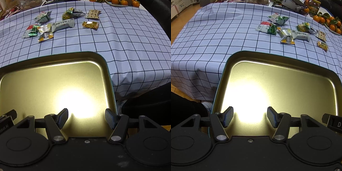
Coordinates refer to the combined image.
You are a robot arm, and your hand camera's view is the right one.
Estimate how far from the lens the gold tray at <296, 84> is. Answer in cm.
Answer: 21.4 centimeters
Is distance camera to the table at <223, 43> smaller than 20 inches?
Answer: yep
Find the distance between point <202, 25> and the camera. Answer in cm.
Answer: 33.2 centimeters
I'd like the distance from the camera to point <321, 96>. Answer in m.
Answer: 0.207 meters
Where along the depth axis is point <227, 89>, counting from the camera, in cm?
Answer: 19.8 centimeters
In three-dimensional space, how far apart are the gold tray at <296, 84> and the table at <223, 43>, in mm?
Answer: 239 millimeters
